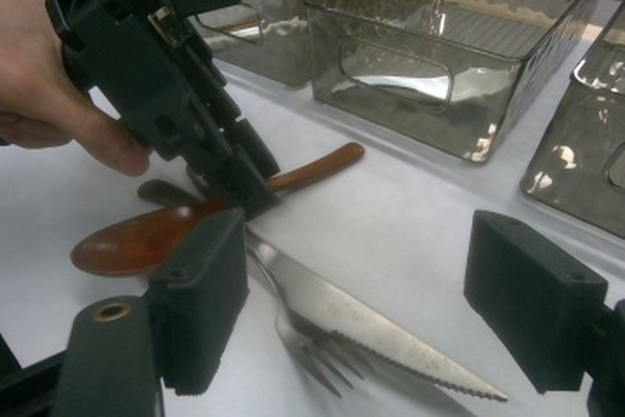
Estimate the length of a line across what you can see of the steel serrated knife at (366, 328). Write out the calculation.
Physical span: about 1.6 cm
Endpoints: (357, 344), (377, 313)
Apparent span = sqrt((377 - 357)^2 + (344 - 313)^2) = 37 px
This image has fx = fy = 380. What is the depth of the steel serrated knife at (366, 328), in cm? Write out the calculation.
Depth = focal length * physical span / apparent span = 380 * 1.6 / 37 = 16.4 cm
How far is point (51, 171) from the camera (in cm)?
26.6
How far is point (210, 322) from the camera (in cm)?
7.4
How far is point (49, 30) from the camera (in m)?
0.164
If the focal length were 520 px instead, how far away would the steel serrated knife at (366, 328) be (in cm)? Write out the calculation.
Depth = focal length * physical span / apparent span = 520 * 1.6 / 37 = 22.5 cm
